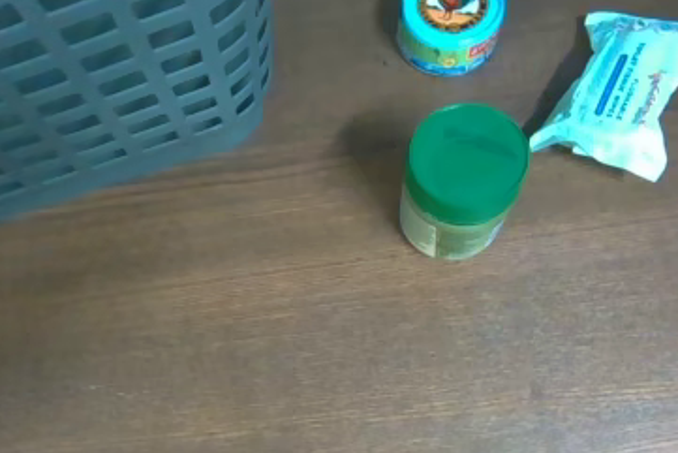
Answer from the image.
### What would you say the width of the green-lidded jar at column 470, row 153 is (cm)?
6.2 cm.

